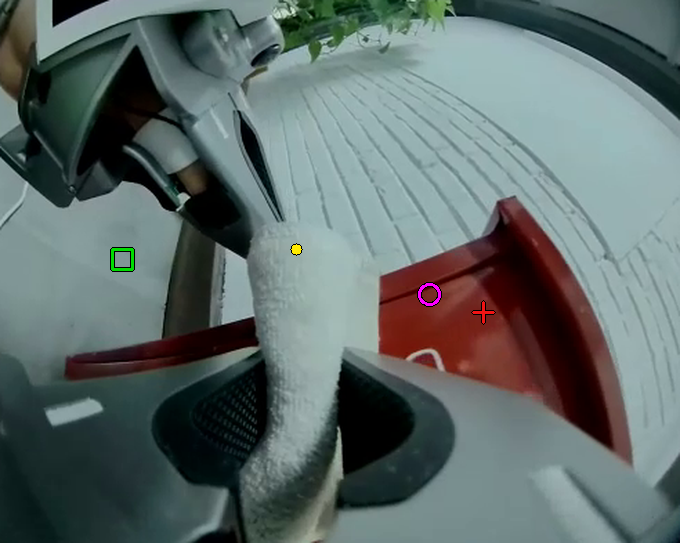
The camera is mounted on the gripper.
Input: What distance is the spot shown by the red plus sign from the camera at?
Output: 117 mm.
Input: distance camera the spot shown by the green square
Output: 310 mm.
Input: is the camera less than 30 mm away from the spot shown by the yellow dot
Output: No.
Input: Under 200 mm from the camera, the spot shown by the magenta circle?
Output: Yes.
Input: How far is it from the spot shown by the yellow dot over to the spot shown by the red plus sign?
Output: 115 mm.
